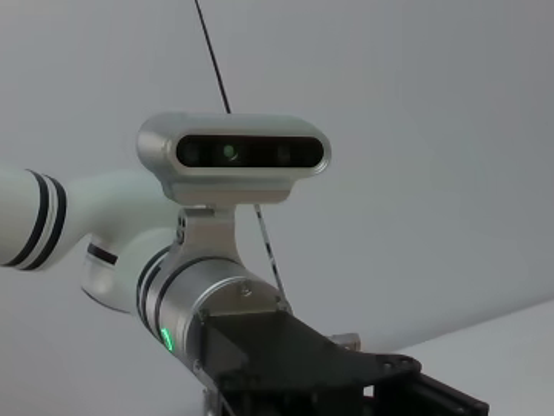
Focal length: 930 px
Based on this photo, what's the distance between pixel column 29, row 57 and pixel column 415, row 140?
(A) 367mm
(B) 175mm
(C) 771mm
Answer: (A) 367mm
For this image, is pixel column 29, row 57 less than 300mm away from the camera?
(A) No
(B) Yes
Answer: (A) No
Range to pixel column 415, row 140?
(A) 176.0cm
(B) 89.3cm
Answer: (B) 89.3cm
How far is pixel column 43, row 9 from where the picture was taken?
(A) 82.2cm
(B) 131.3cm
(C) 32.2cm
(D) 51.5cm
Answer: (A) 82.2cm
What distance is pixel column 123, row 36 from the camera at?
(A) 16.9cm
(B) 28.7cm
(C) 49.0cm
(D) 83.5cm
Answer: (D) 83.5cm
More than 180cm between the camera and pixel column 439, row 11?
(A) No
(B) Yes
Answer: (A) No
